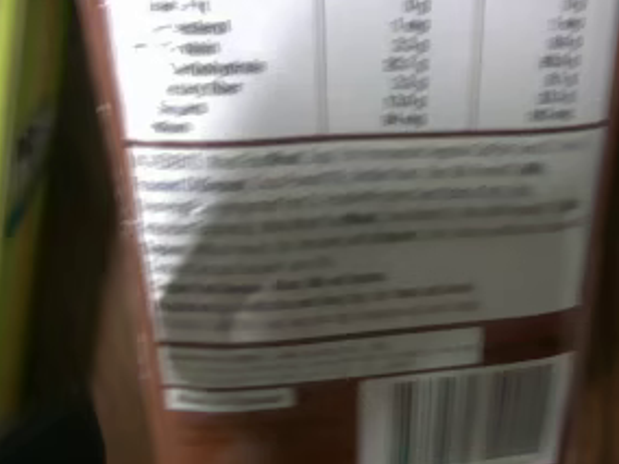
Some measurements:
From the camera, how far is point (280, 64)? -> 9.3 centimetres
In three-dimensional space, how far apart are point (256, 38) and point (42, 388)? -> 9.7 centimetres
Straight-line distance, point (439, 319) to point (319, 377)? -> 2.2 centimetres
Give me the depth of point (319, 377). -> 12.0 centimetres
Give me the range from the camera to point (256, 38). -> 9.2 centimetres
